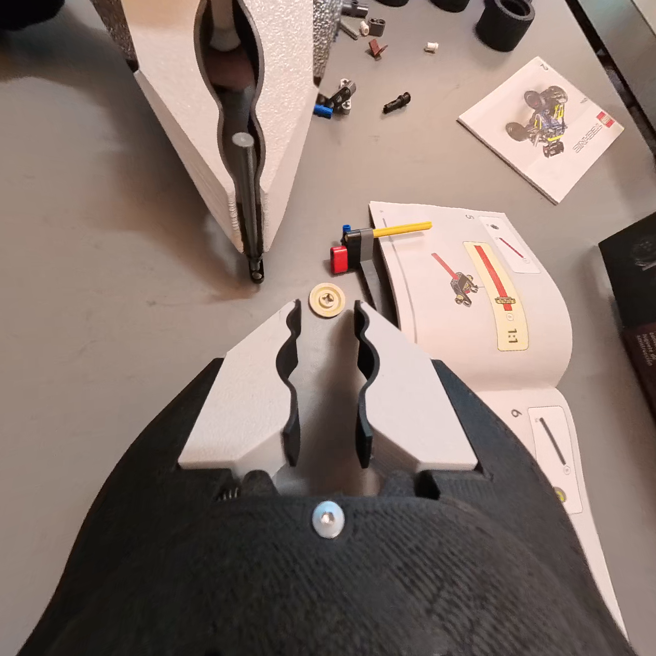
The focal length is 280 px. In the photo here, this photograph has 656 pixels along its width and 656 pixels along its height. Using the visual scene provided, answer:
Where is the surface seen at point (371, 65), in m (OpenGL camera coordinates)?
(0.035, 0.214, -0.224)

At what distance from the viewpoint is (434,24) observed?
0.839 ft

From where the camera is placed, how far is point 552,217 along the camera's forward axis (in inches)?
8.26

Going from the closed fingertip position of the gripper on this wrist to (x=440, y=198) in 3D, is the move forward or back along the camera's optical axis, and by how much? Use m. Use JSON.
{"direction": "forward", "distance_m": 0.044}

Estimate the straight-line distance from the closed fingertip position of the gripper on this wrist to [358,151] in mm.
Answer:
122

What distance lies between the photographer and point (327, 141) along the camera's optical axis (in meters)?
0.19

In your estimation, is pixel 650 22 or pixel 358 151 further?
pixel 650 22

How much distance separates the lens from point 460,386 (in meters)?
0.08

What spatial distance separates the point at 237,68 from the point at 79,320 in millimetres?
155

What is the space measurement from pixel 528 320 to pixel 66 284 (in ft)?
0.80

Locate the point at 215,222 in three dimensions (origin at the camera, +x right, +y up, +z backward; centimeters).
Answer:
(-6.6, 6.2, -16.1)

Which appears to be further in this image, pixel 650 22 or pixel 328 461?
pixel 650 22

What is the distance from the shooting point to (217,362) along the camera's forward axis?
91 mm

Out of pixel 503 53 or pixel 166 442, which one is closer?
pixel 166 442

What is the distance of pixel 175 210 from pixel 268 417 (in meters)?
0.14

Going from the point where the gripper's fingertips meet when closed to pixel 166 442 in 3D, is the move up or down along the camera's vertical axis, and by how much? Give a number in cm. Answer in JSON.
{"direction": "down", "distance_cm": 4.2}

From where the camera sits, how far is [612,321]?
0.19 metres

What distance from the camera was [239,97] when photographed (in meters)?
0.19

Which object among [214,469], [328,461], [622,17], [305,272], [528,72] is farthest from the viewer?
[622,17]

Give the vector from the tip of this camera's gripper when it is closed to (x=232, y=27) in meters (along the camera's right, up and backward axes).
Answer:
(-0.042, 0.119, 0.030)

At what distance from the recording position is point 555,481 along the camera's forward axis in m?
0.15

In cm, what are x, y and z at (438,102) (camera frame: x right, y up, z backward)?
(9.1, 18.5, -22.6)

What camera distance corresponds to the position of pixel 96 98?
0.560 ft

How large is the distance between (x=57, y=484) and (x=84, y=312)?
76 millimetres

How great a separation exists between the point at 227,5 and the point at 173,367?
15.4cm

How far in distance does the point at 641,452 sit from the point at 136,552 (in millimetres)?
253

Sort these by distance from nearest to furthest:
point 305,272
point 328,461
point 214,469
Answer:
point 214,469 < point 328,461 < point 305,272
